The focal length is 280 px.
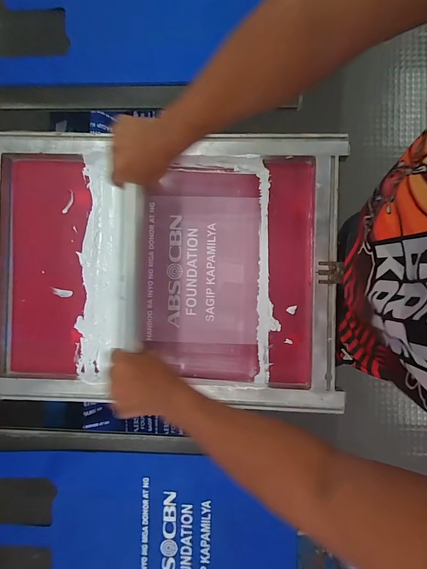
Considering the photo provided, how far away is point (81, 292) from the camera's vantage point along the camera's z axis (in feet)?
1.773

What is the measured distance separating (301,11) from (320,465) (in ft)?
1.274

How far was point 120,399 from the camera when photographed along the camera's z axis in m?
0.374

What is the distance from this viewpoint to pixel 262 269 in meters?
0.518

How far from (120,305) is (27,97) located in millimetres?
437

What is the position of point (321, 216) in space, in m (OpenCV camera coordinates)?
(0.188, -0.119, 0.492)

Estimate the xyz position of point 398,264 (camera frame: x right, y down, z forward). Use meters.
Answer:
(0.193, -0.020, 0.291)

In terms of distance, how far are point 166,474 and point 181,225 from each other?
0.463 metres

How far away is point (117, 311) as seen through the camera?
0.526 metres

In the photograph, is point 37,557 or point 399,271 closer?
point 399,271

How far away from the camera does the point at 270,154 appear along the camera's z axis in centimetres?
50.0

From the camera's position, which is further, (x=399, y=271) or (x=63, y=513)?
(x=63, y=513)

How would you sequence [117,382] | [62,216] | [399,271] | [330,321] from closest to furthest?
[399,271] → [117,382] → [330,321] → [62,216]

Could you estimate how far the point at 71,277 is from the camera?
0.542 m

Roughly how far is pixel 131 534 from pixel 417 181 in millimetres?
700

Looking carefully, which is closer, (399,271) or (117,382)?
(399,271)

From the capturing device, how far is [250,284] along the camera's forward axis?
1.705ft

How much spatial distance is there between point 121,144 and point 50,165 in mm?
244

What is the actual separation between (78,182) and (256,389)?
500mm

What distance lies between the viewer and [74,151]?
516 mm

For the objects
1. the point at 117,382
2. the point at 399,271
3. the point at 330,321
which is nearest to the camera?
the point at 399,271

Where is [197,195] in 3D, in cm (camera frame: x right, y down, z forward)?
(-3.0, -16.5, 52.6)

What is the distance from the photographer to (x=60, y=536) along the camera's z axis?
537 mm
